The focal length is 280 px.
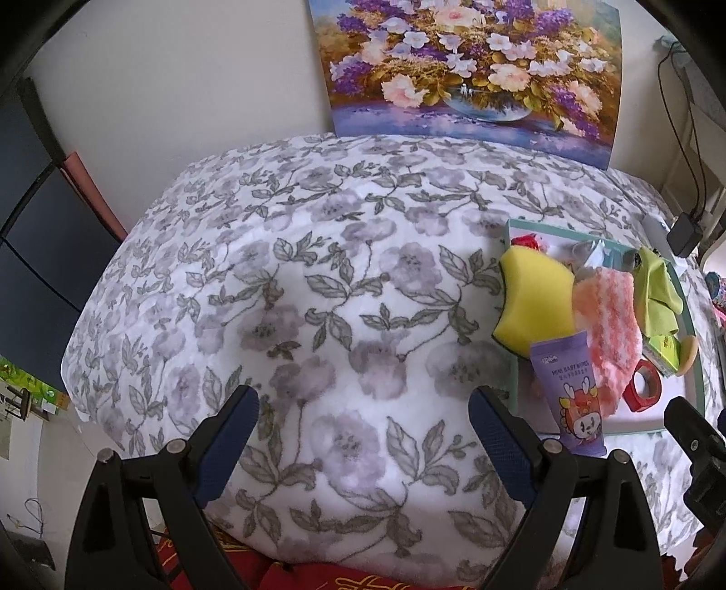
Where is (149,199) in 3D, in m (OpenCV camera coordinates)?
(-0.904, -0.478, 0.859)

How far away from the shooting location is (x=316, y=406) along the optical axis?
24.2 centimetres

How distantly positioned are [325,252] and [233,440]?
27.9 cm

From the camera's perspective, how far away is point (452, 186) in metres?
0.36

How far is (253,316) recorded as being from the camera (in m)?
0.31

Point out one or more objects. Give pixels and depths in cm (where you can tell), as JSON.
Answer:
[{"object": "red tape roll", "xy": [641, 385]}, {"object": "green cloth", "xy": [654, 291]}, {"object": "yellow sponge", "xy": [535, 295], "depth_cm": 19.5}, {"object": "pink-and-white fuzzy sock", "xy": [610, 326]}, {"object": "flower painting", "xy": [467, 69]}, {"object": "shallow teal-rimmed tray", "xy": [514, 227], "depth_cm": 28.5}]

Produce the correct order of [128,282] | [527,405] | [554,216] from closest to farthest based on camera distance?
1. [527,405]
2. [554,216]
3. [128,282]

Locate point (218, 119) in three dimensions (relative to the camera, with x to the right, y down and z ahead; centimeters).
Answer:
(-39.1, -52.3, 54.8)

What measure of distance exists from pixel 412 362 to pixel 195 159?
2.908 feet

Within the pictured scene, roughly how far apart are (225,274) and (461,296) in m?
0.30

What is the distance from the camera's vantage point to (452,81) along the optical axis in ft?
1.17

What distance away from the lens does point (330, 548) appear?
0.564 ft

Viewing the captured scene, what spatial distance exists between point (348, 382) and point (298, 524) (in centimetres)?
14.2

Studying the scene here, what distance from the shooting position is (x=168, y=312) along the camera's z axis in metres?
0.34

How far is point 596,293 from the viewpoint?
0.585 feet

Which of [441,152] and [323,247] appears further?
[441,152]

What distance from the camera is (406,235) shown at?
329 millimetres

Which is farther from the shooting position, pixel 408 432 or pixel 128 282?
pixel 128 282
